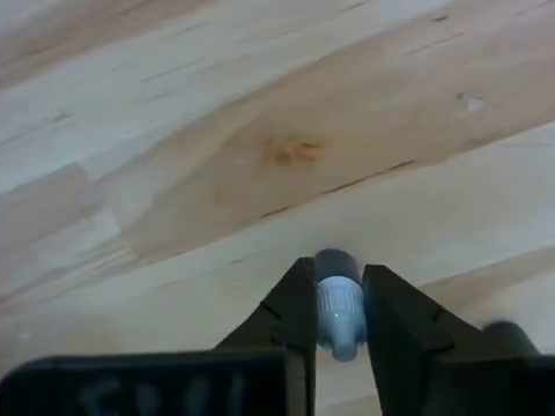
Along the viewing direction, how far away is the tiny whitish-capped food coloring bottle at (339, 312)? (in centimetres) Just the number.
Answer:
9.4
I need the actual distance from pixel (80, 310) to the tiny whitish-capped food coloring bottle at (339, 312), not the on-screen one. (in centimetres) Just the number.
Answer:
11.4
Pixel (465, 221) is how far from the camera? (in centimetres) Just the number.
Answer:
12.4
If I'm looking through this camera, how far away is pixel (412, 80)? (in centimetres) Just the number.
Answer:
10.9
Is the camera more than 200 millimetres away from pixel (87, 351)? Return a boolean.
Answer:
false
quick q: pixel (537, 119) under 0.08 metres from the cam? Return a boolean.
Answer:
false
